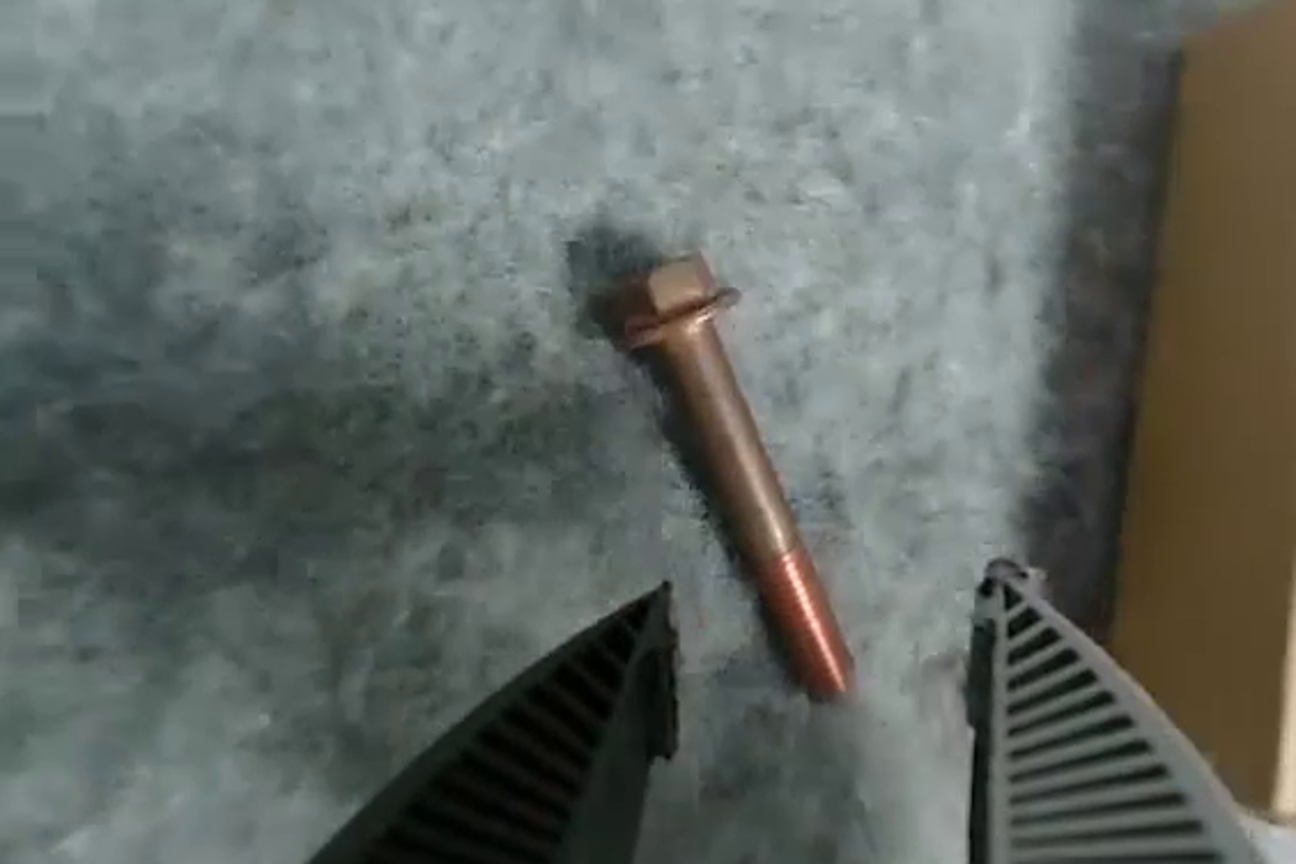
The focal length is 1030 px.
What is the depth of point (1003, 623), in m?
0.111
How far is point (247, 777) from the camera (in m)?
0.133
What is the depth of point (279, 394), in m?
0.137
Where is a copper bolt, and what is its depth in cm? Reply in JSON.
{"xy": [672, 309], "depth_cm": 14.9}
